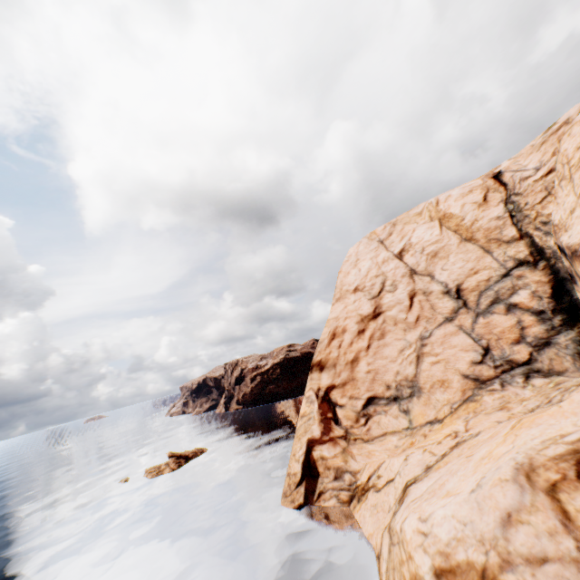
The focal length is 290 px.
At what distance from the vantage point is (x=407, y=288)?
35188 mm

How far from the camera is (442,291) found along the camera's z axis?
31.6 metres

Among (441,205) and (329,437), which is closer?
(329,437)

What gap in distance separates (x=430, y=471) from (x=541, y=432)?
791 cm

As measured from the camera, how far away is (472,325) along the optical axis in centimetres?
2809

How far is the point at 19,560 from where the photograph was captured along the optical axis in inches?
1136

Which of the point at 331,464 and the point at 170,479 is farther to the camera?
the point at 170,479

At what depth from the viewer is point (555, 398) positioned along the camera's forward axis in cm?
2027

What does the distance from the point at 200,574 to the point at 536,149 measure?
43.9 m

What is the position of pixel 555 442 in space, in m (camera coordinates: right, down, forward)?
(10.35, 5.96, 11.32)

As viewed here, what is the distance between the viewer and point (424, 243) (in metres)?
35.4

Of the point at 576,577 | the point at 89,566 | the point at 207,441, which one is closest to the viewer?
the point at 576,577

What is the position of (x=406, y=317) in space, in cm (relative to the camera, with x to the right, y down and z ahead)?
(1357, 322, 3378)

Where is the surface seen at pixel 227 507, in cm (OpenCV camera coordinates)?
(-620, 2145, 2855)

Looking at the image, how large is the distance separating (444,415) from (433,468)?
31.0ft

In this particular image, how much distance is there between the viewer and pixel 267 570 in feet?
61.2

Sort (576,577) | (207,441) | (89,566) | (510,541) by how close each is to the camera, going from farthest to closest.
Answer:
(207,441)
(89,566)
(510,541)
(576,577)

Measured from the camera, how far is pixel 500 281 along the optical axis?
1064 inches

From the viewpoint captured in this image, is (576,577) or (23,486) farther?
(23,486)

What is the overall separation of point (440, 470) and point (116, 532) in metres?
32.4

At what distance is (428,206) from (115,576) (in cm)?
4660

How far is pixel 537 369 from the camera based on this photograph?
913 inches

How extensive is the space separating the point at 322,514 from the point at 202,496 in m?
16.6
